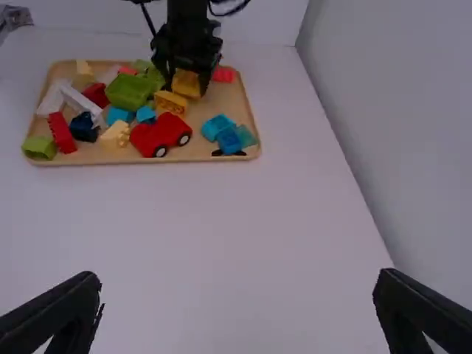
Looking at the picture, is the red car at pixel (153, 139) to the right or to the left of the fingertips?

left

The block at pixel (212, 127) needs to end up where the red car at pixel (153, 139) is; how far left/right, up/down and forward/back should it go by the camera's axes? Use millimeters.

left 90; down 29; back 48

